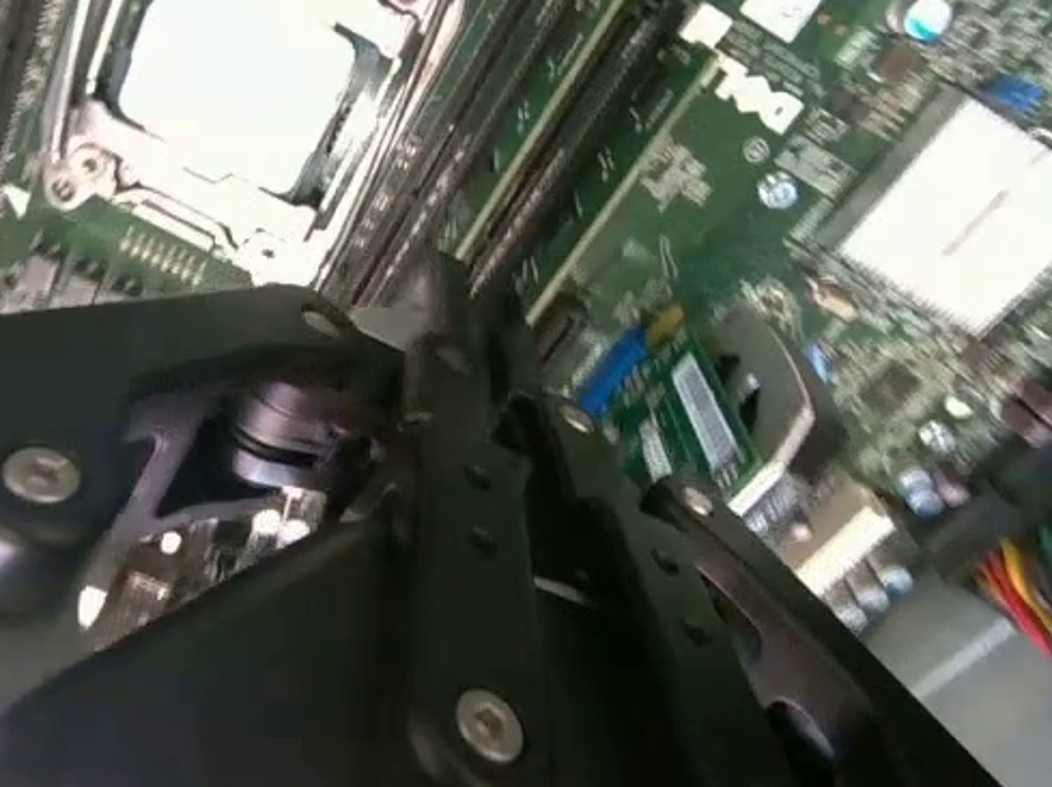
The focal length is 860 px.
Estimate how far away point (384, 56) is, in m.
0.18
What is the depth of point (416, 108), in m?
0.19
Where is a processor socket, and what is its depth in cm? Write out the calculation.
Position in the image: (263, 35)
Endpoints: (78, 16), (413, 111)
Apparent size = sqrt((413 - 78)^2 + (111 - 16)^2) = 348 px
Actual size ≈ 7.6 cm
Depth = focal length * actual size / apparent size = 860 * 7.6 / 348 = 18.8 cm
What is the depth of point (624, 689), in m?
0.08
